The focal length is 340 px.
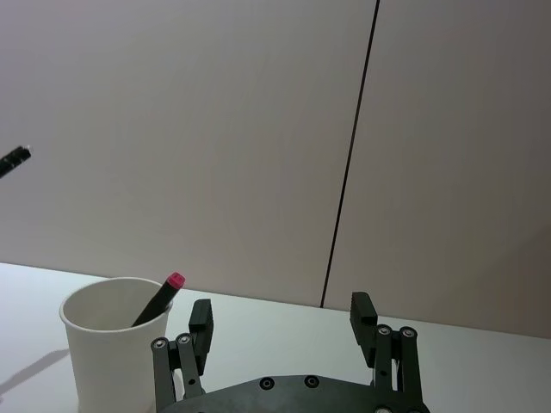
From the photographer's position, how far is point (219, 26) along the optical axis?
0.432 meters

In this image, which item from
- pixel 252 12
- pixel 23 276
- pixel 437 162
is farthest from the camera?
pixel 23 276

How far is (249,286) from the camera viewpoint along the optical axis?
0.536 m

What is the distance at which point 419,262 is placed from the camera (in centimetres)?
50.8

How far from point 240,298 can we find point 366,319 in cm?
40.9

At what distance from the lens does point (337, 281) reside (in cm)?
52.6

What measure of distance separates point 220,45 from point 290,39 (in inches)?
3.57

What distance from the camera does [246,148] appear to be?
477mm

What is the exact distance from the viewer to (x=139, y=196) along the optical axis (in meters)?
0.504

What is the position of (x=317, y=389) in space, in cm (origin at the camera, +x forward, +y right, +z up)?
(9.7, 1.3, -5.3)

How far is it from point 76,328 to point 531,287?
59.8 centimetres

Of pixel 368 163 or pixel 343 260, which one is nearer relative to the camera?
pixel 368 163

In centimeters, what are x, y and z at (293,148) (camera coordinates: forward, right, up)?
(47.3, 2.8, 8.2)

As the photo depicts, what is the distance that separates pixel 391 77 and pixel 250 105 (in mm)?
187

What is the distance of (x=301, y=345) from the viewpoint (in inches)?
17.59

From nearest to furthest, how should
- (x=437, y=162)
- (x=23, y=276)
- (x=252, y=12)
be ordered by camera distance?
(x=252, y=12)
(x=437, y=162)
(x=23, y=276)

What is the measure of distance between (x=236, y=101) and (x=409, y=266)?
1.146ft

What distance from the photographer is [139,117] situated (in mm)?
472

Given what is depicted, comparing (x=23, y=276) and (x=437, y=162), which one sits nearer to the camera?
(x=437, y=162)

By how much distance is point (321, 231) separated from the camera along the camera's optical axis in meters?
0.505

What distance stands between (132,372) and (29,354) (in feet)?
0.621

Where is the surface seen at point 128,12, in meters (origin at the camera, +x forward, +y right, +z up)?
(0.432, -0.186, 0.251)
